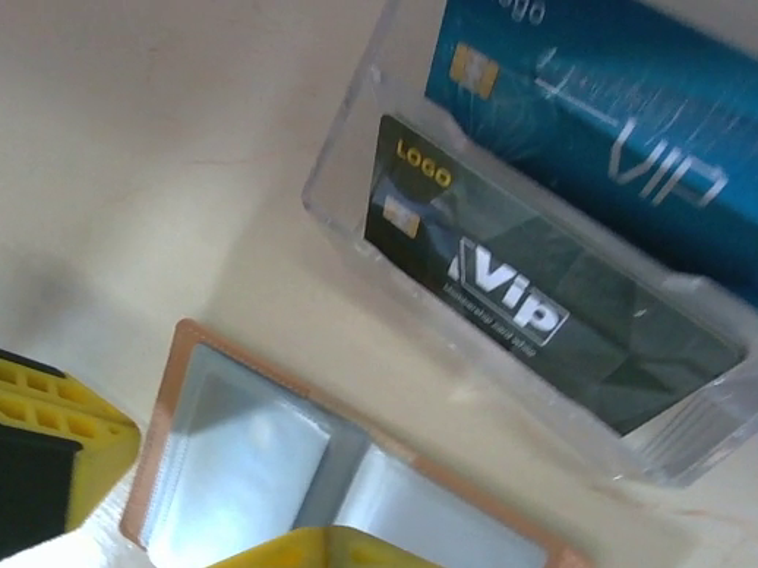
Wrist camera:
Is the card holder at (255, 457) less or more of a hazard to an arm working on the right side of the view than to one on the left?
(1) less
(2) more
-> 1
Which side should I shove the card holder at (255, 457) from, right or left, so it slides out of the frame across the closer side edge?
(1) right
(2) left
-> 1
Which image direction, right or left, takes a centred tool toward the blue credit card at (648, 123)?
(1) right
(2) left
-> 1
